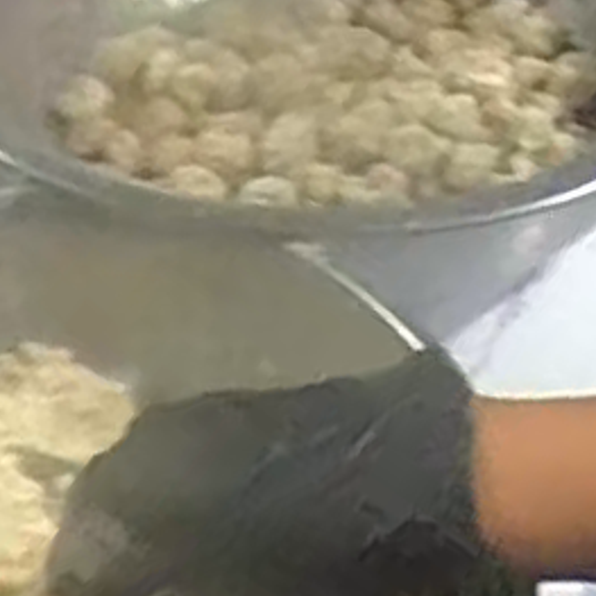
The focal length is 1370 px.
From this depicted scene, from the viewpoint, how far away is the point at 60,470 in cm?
50.8

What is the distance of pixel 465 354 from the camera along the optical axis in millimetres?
649

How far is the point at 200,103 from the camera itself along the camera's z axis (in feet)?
2.29

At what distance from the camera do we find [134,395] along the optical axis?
1.776 ft

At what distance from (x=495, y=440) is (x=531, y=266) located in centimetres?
26.5

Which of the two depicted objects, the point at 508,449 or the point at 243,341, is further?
the point at 243,341

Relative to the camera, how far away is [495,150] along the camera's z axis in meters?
0.66

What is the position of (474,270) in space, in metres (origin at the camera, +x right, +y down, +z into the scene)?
(0.079, -0.012, 0.612)

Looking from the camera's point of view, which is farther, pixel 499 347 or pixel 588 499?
pixel 499 347

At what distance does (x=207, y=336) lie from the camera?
1.699ft

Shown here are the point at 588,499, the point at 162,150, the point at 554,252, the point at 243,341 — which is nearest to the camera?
the point at 588,499

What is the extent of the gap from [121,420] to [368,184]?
0.594ft

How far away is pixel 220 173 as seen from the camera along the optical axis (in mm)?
645

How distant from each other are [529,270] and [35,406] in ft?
0.74

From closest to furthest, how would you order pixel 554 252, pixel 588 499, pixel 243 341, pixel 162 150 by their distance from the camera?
pixel 588 499 < pixel 243 341 < pixel 554 252 < pixel 162 150

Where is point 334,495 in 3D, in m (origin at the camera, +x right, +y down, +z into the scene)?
(0.009, 0.049, 0.350)

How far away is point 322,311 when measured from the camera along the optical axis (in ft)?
1.60

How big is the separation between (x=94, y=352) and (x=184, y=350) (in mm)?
38

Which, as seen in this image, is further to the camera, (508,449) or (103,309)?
(103,309)

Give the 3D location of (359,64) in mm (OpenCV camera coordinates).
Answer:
(32, -121, 705)

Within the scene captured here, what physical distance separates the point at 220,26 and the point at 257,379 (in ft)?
0.96

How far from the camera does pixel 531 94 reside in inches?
26.88

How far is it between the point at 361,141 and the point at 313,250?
7.10 inches
